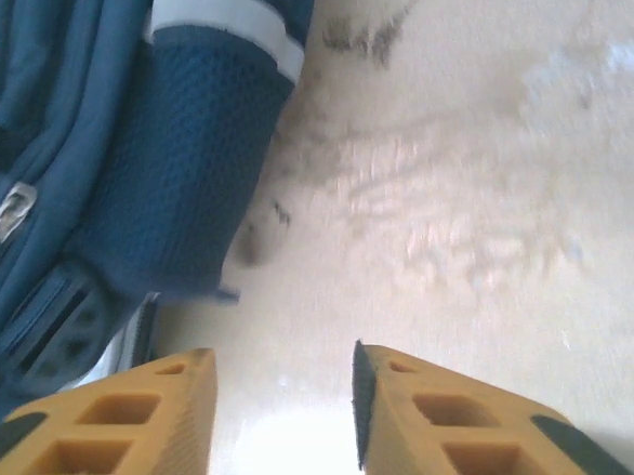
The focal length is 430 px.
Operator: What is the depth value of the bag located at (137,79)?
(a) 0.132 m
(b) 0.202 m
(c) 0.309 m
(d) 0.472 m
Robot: (a) 0.132 m
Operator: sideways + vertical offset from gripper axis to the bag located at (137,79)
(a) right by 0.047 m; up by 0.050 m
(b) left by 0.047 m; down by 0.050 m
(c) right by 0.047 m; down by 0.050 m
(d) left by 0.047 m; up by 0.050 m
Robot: (d) left by 0.047 m; up by 0.050 m
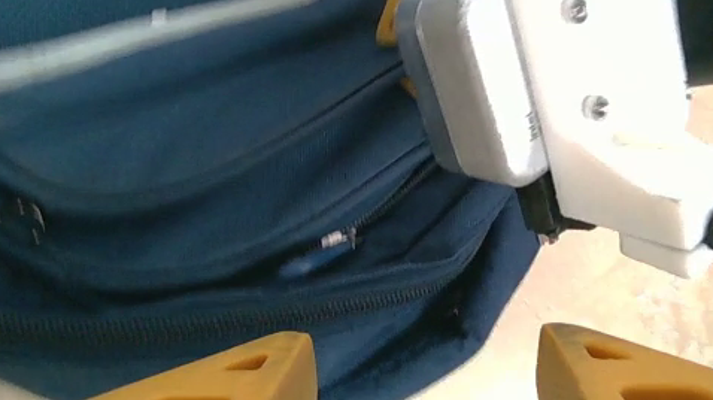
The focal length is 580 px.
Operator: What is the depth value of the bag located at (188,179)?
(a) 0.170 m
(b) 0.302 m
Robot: (a) 0.170 m
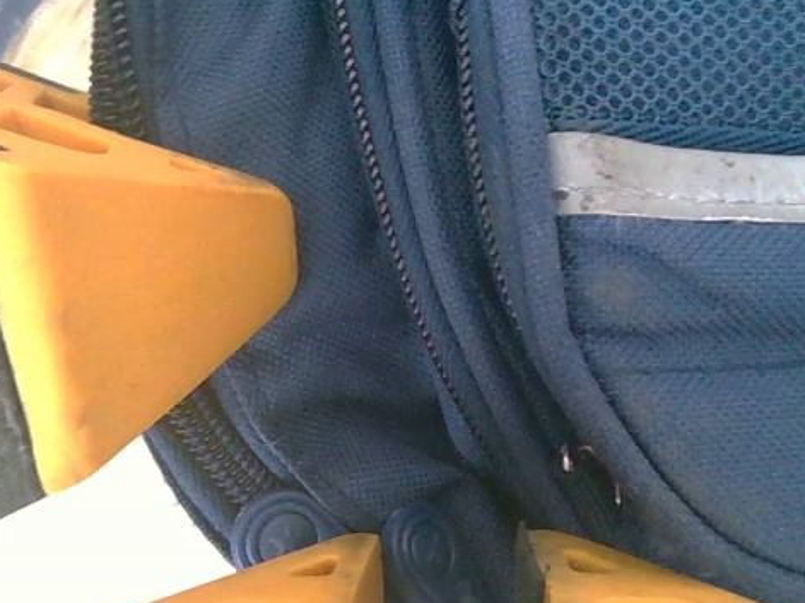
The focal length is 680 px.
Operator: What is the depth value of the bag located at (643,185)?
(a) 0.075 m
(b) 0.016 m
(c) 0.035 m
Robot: (a) 0.075 m
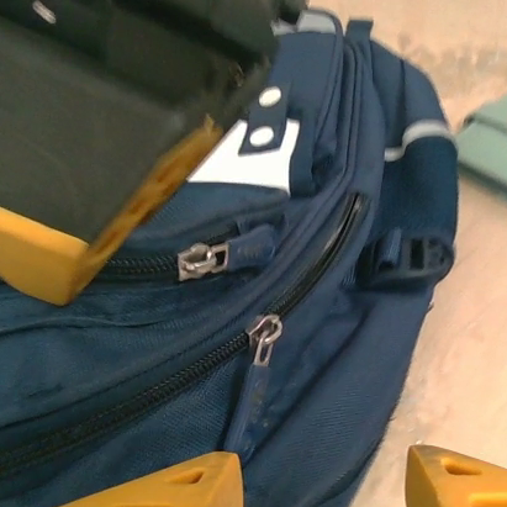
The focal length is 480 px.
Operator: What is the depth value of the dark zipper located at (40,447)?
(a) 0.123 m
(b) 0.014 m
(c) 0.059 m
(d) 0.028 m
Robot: (a) 0.123 m
